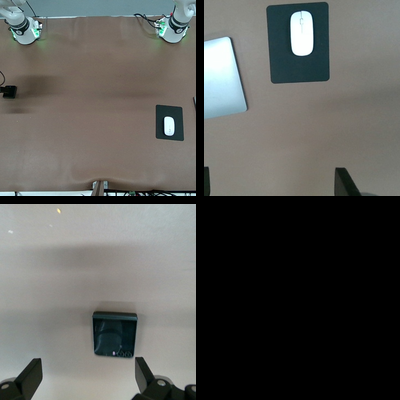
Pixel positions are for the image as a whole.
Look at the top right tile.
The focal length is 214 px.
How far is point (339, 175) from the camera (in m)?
0.14
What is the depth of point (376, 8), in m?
0.56
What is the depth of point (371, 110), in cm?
61.4
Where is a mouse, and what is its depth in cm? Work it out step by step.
Pixel: (300, 33)
Edge pixels: (302, 11), (302, 55)
Span in the image = 55 - 11 = 44 px
Actual span ≈ 11.3 cm
Depth = focal length × actual span / span in the image = 214 × 11.3 / 44 = 55.0 cm
